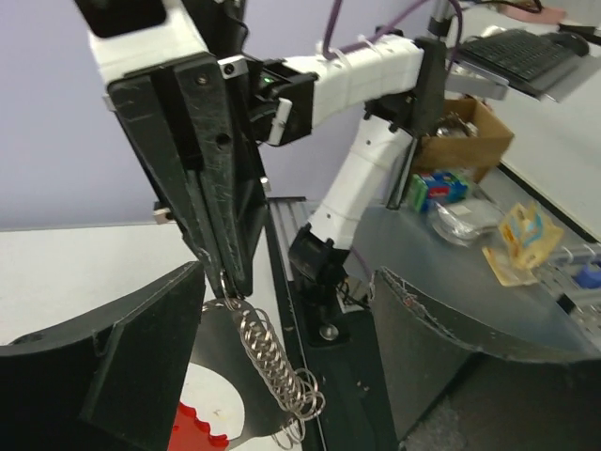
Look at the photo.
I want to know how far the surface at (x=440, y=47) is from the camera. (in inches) About 16.7 in.
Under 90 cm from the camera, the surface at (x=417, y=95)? Yes
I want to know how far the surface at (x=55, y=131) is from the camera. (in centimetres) Roughly 68.3 cm.
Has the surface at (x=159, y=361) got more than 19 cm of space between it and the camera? No
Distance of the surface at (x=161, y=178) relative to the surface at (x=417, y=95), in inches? About 14.5 in apart.
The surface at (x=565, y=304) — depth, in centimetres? The depth is 69.8 cm.
